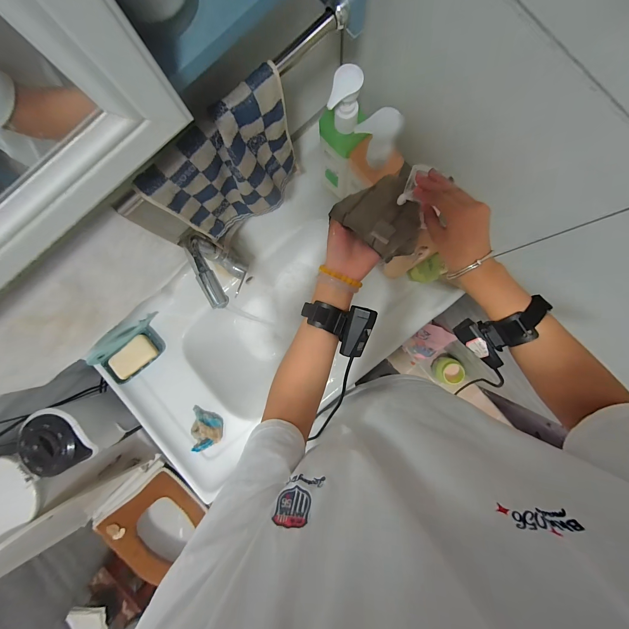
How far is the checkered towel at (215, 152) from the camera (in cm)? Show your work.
Opposite edges: (144, 198), (278, 72)
Physical span ~ 26.5 cm
Span in the image = sqrt((278 - 144)**2 + (198 - 72)**2) = 184 px
Focal length ~ 280 px
Depth = focal length * physical span / span in the image = 280 * 26.5 / 184 = 40.3 cm
